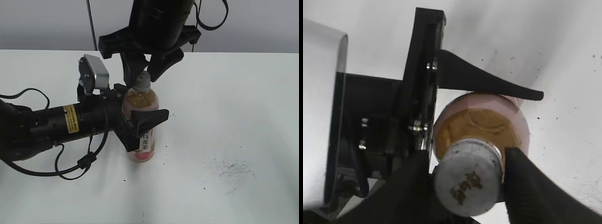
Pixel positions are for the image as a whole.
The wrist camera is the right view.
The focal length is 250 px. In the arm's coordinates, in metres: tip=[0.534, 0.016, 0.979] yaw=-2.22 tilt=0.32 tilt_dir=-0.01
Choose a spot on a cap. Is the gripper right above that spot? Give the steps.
Cap: pixel (468, 181)
Going straight down, the gripper lands at: (467, 168)
Error right in the image ≈ 0.003 m
Error up in the image ≈ 0.000 m
Image right, in the arm's axes = (cos(yaw), sin(yaw)) = (cos(-2.22), sin(-2.22)) = (-0.605, -0.797)
Image up, in the arm's axes = (-sin(yaw), cos(yaw)) = (0.797, -0.605)
Move = error right × image right + error up × image up = 0.003 × (-0.605, -0.797) + 0.000 × (0.797, -0.605) = (-0.002, -0.002) m
Target = tip + move = (0.534, 0.016) + (-0.002, -0.002) = (0.532, 0.014) m
Length of the move = √((-0.002)² + (-0.002)²) = 0.003 m
Lined up (within 0.02 m)? 0.003 < 0.02, so yes
